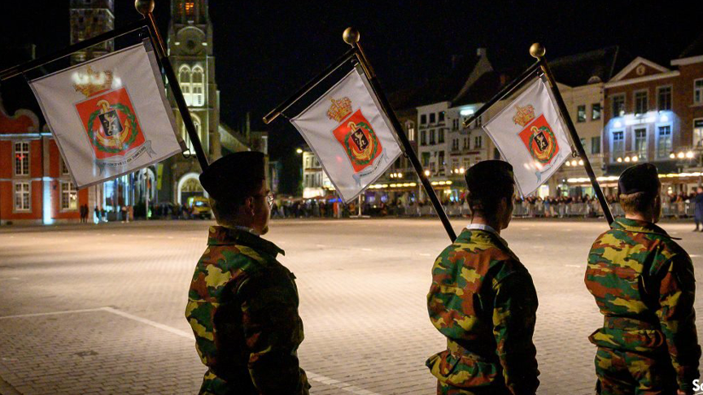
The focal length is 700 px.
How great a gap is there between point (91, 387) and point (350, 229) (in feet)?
95.6

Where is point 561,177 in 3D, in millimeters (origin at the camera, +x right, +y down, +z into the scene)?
(17451, -1654, 58156)

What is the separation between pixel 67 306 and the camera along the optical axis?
10.9 meters

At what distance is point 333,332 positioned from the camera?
340 inches

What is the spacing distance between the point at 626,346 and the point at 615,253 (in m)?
0.47

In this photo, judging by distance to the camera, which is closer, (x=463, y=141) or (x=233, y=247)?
(x=233, y=247)

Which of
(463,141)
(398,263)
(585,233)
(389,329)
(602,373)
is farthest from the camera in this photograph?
(463,141)

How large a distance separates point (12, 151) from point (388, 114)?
56.8 metres

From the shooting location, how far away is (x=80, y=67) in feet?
16.0

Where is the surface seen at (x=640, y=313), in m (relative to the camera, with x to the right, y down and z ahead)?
(1.42, 0.57, 3.45)

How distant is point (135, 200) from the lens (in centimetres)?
7700

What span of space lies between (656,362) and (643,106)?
5475 cm

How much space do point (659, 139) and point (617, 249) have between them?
52932 millimetres

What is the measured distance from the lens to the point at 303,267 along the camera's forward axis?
16.0 meters

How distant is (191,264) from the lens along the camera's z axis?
17094 mm

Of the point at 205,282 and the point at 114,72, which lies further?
the point at 114,72

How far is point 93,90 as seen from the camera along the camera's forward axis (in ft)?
16.0

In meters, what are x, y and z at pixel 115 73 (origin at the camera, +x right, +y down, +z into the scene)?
(-1.65, -0.87, 4.90)

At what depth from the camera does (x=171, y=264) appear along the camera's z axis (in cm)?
1717

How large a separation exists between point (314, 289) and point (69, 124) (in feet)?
26.3

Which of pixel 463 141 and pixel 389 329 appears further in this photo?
pixel 463 141

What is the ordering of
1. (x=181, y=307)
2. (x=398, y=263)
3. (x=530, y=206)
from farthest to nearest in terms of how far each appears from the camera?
(x=530, y=206)
(x=398, y=263)
(x=181, y=307)

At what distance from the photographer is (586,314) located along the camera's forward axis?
374 inches
